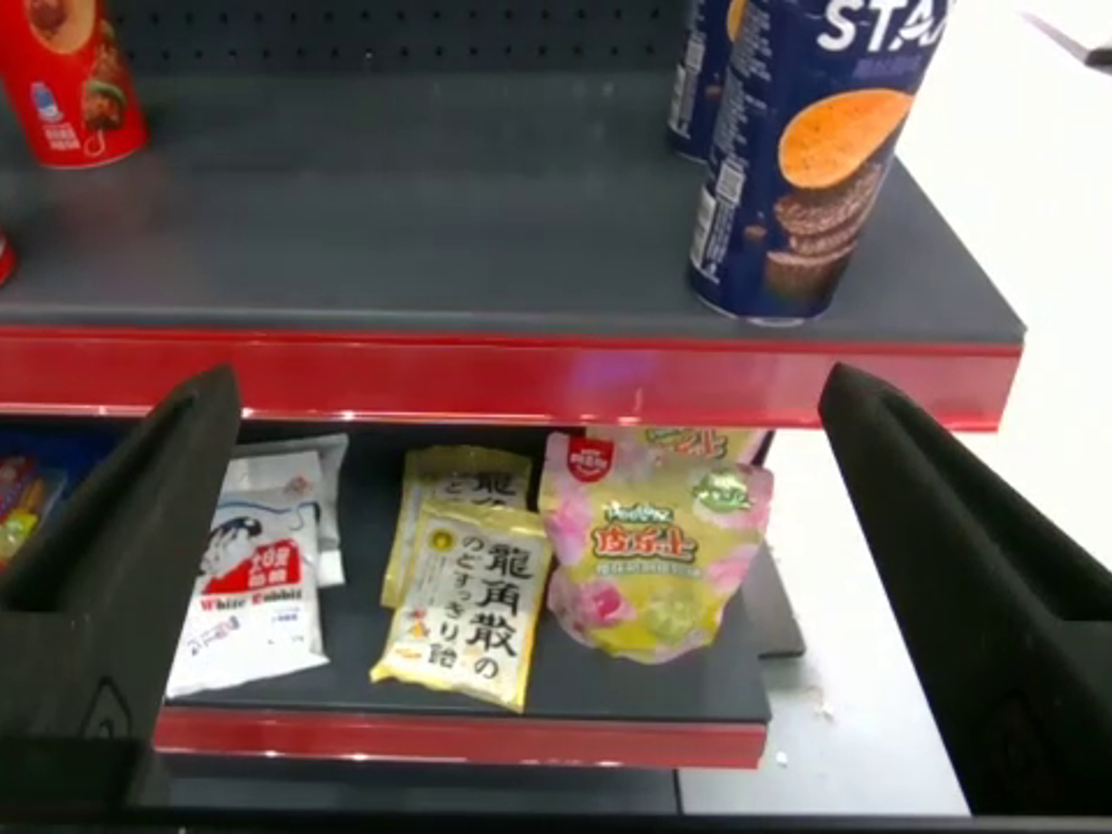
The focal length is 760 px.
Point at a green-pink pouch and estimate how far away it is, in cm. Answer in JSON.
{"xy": [659, 557], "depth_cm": 61.5}
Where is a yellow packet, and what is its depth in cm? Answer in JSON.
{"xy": [471, 578], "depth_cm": 71.4}
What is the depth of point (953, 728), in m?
0.093
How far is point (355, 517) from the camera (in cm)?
79.8
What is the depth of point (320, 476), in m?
0.761
